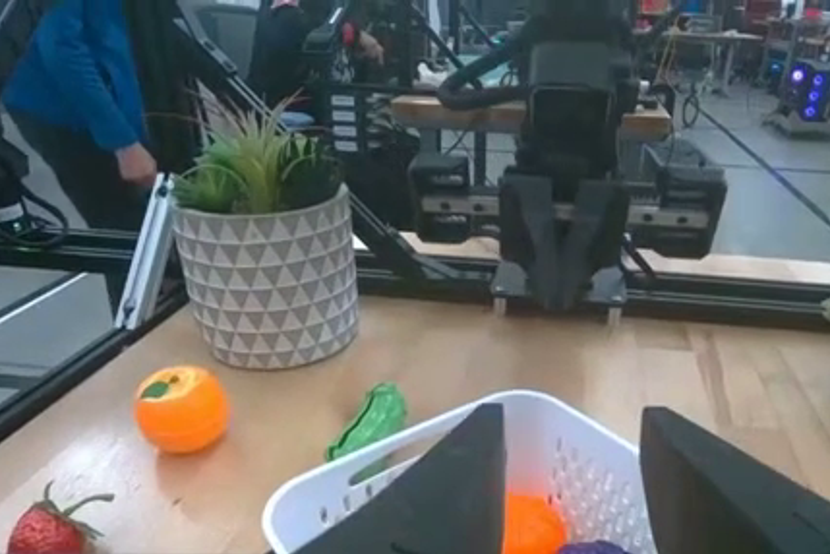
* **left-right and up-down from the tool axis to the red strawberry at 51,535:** 0.239 m left, 0.141 m down.
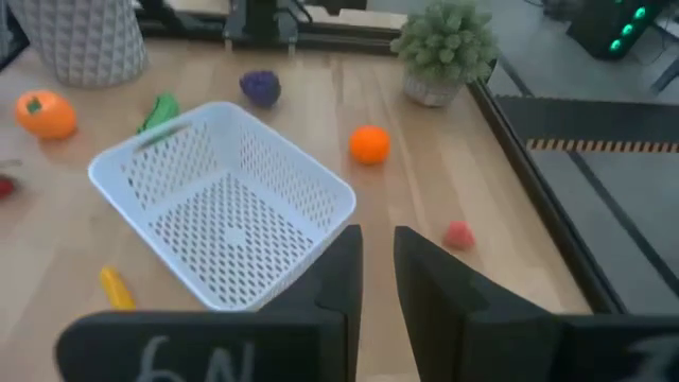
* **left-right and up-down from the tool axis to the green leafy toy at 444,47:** 0.134 m right, 0.073 m up.
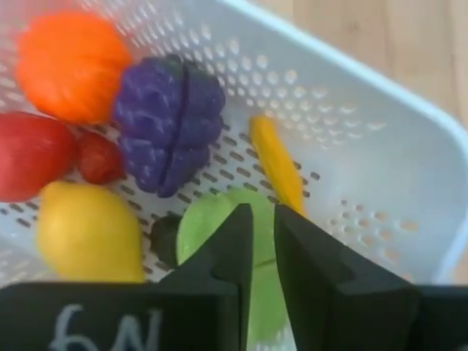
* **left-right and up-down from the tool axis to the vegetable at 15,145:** 0.104 m left, 0.019 m up.
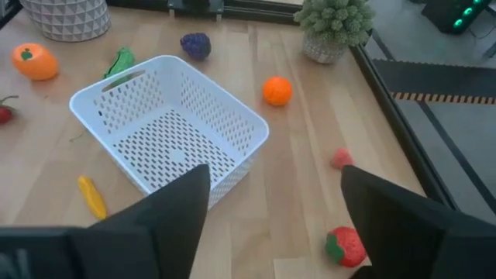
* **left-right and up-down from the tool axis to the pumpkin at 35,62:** 0.332 m left, 0.030 m up.
